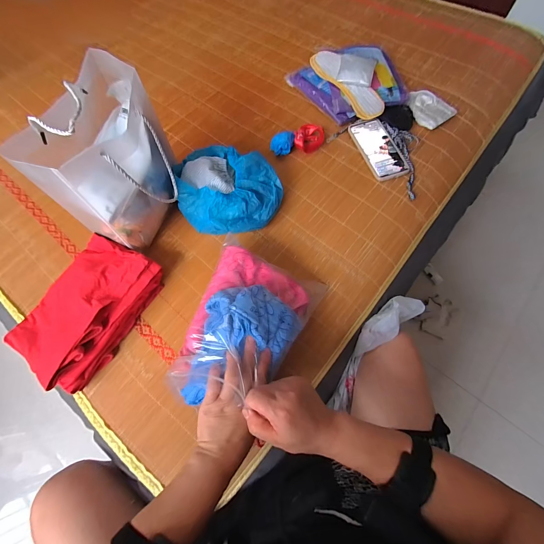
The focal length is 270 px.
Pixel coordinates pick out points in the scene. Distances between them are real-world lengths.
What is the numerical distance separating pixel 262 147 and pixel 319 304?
399 millimetres

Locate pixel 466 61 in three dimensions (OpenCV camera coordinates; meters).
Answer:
(0.539, -0.585, 0.756)

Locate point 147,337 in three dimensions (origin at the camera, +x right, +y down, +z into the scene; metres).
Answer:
(-0.224, 0.118, 0.490)

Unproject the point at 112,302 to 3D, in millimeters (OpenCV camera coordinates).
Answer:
(-268, 51, 457)

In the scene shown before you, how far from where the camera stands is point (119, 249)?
0.50m

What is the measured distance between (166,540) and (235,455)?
9.7 centimetres

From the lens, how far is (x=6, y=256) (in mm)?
564

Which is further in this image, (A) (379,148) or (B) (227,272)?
(A) (379,148)

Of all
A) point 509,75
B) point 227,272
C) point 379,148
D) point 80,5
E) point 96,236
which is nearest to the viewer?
point 227,272

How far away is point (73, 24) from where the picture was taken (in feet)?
2.92

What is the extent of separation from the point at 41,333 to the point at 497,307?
1.85 metres

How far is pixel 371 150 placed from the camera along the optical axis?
62.3 cm

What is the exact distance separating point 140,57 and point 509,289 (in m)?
1.81

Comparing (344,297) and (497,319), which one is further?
(497,319)

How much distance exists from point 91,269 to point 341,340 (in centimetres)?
46.4

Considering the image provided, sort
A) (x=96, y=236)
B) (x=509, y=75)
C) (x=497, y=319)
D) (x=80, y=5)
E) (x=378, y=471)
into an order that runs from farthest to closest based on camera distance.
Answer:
(x=497, y=319) → (x=80, y=5) → (x=509, y=75) → (x=96, y=236) → (x=378, y=471)

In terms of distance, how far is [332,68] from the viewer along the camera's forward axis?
0.66 metres

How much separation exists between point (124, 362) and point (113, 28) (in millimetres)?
1064

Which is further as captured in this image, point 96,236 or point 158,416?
point 96,236

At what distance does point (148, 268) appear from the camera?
48.3 centimetres

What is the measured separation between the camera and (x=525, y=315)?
127.2 cm

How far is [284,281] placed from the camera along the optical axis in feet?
1.49

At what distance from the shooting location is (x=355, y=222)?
0.57 metres
